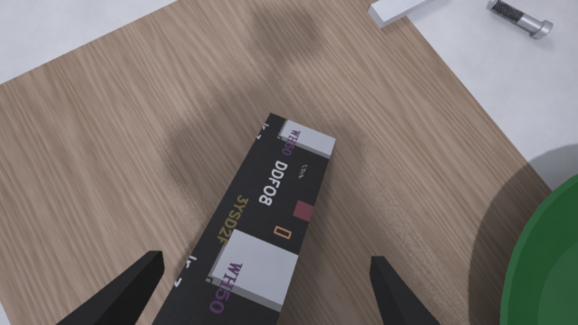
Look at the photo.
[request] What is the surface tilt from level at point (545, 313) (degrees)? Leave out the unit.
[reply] 0
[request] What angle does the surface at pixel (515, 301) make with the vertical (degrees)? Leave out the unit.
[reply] 56
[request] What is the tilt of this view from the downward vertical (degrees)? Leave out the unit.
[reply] 13
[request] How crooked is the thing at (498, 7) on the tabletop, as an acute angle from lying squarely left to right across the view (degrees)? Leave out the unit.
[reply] 32
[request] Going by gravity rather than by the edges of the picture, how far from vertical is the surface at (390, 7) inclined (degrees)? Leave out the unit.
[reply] 90
